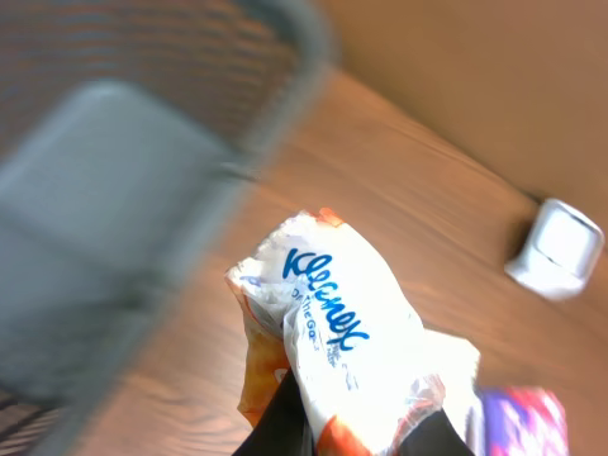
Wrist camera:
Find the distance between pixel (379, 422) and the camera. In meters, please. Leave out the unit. 0.062
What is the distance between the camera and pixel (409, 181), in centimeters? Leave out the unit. 65.3
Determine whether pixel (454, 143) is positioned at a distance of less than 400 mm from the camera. no
